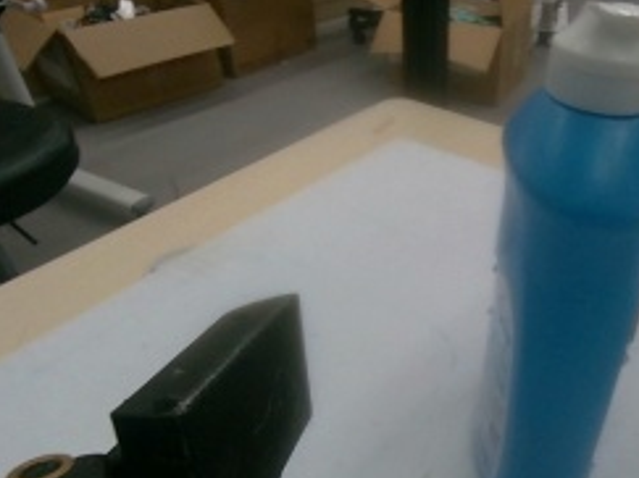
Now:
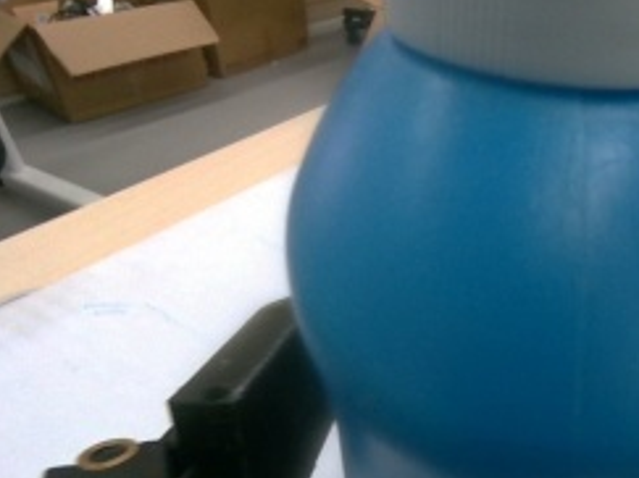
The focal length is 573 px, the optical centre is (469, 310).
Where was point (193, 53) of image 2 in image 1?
[209, 55]
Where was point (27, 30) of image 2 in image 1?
[56, 35]
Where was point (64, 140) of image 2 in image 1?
[91, 139]
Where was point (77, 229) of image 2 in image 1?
[203, 205]
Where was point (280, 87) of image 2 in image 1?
[291, 86]
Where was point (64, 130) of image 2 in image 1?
[90, 129]
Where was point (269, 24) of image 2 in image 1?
[279, 26]
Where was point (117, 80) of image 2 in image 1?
[138, 81]
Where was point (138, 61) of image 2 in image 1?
[158, 63]
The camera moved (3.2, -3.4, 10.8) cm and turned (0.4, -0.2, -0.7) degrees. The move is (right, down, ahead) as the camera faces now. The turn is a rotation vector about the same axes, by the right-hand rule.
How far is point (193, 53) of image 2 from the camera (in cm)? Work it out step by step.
In image 1: (209, 55)
Lens distortion: small
Corrected for the turn = (209, 55) rotated by (-0.4, 0.2, 0.7) degrees = (215, 57)
Parallax in x = 215 - 193 = 22 px
Pixels from centre = 215 - 469 = -254 px
Depth = (focal length * move right - pixels from centre * move ahead) / parallax = (573 * 3.2 - (-254) * 10.8) / 22 = (1833.6 - (-2743.2)) / 22 = 4576.8 / 22 = 208.0 cm
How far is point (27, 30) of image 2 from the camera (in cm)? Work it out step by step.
In image 1: (56, 35)
Lens distortion: small
Corrected for the turn = (56, 35) rotated by (-0.4, 0.2, 0.7) degrees = (64, 36)
Parallax in x = 64 - 27 = 37 px
Pixels from centre = 64 - 469 = -405 px
Depth = (focal length * move right - pixels from centre * move ahead) / parallax = (573 * 3.2 - (-405) * 10.8) / 37 = (1833.6 - (-4374)) / 37 = 6207.6 / 37 = 167.8 cm
